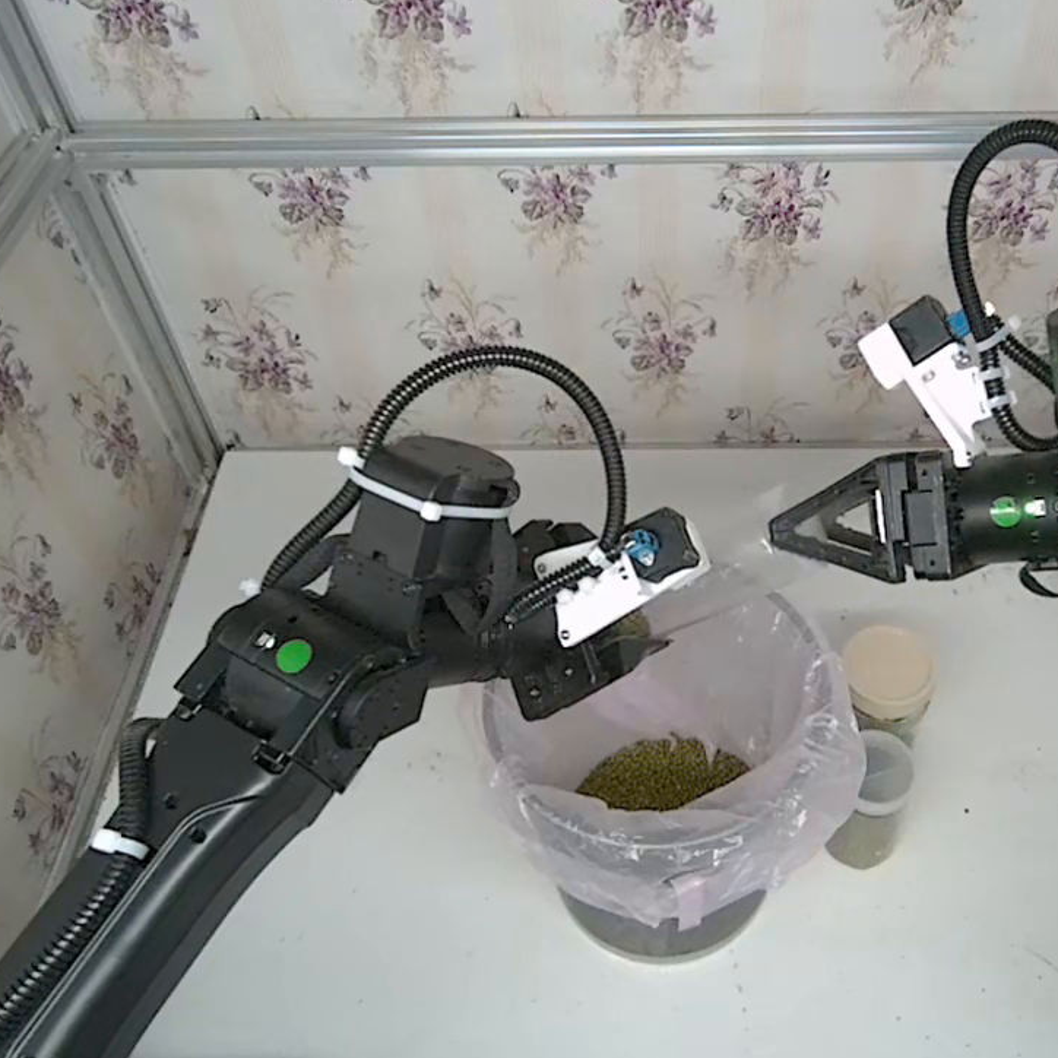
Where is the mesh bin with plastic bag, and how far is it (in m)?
(665, 808), 0.661 m
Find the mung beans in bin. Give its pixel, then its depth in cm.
(655, 775), 93.3 cm
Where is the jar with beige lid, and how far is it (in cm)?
(892, 686), 85.6 cm
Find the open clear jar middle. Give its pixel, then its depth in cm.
(868, 839), 92.1 cm
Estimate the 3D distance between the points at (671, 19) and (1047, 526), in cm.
62.3
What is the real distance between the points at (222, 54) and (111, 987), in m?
0.813
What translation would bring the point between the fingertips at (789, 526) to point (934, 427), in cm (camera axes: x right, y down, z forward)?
6.9, -5.0, -6.2
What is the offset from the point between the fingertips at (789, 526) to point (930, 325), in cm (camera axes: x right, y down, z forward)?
6.8, -10.5, -5.5
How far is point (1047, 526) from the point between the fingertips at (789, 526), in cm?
14.4
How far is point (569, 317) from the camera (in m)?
1.150
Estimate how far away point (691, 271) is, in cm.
111.2
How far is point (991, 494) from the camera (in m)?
0.539
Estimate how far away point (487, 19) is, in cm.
91.8
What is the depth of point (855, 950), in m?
0.873
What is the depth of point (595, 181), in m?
1.037
